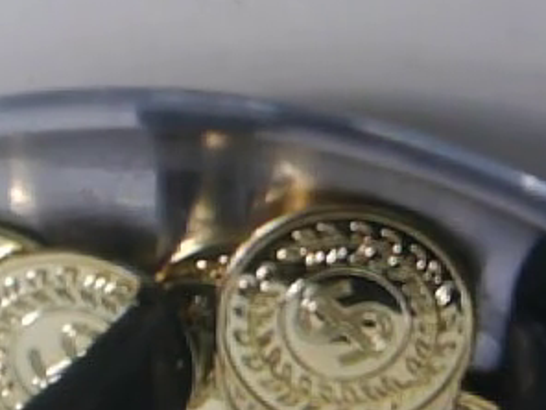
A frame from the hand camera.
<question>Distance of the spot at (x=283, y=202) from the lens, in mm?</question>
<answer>117 mm from the camera.</answer>
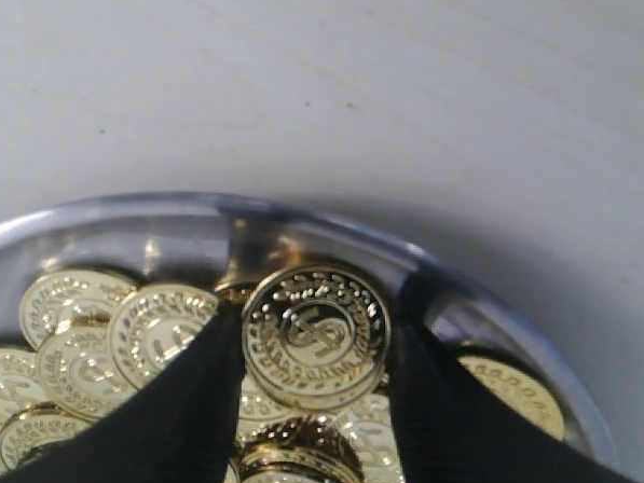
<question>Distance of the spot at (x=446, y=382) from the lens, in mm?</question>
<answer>90 mm from the camera.</answer>
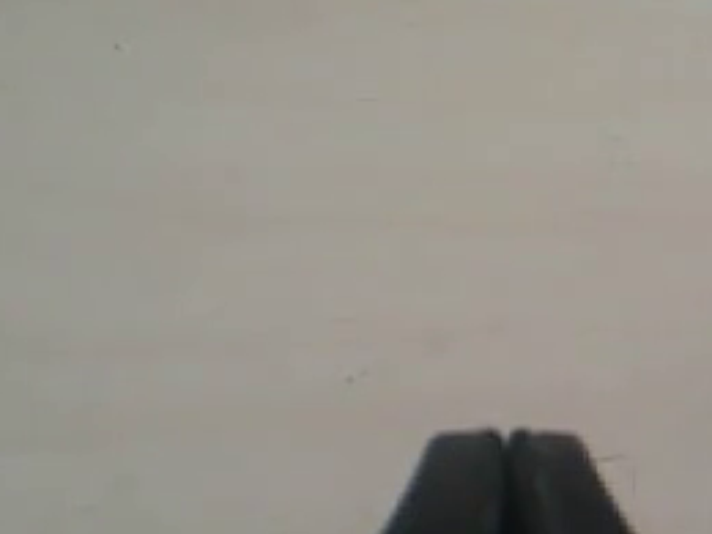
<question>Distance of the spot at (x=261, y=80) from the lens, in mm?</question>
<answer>531 mm from the camera.</answer>
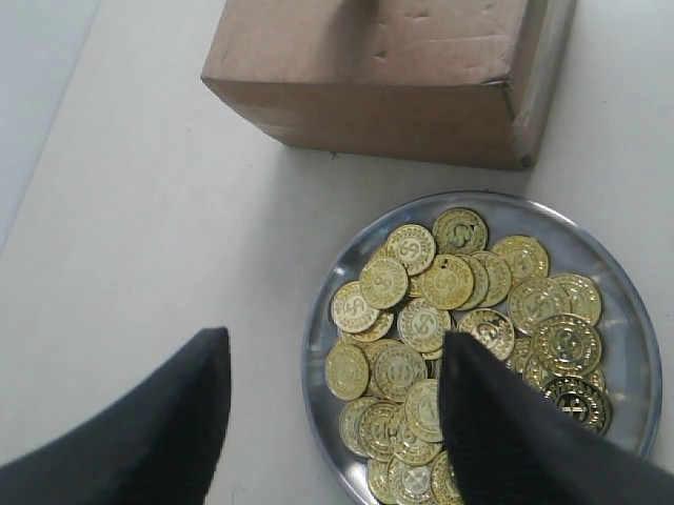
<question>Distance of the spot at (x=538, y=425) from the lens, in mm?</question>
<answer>79 mm from the camera.</answer>
